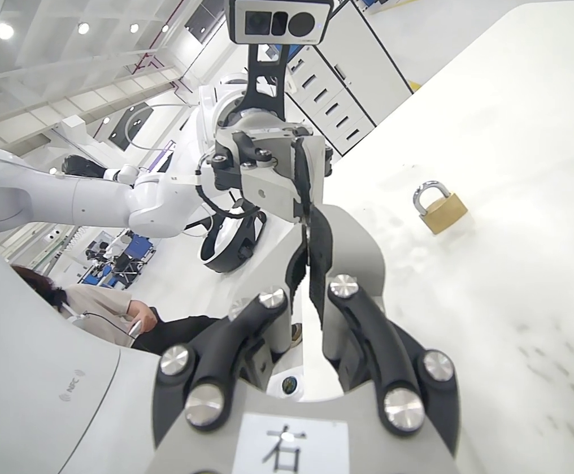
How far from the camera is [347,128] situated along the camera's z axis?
200.9cm

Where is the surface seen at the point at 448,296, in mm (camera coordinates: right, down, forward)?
(156, 56, 253)

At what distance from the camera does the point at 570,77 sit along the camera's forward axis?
268 mm

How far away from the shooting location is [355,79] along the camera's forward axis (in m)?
1.837

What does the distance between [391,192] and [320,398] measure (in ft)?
0.988

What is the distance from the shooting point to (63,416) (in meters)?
0.300

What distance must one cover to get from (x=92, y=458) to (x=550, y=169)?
578mm

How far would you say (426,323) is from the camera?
10.04 inches

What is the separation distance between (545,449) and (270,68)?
0.335 metres

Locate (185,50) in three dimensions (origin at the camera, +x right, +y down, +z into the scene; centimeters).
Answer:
(-206.6, -381.1, 520.3)

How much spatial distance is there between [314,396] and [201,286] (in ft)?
8.195

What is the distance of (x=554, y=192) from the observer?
0.736 feet

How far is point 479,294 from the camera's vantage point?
232 millimetres

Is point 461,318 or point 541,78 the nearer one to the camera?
point 461,318

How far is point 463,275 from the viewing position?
0.828ft

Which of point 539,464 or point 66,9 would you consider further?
point 66,9

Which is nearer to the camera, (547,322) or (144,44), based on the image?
(547,322)

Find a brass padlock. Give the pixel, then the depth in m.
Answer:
[440, 212], 0.287 m
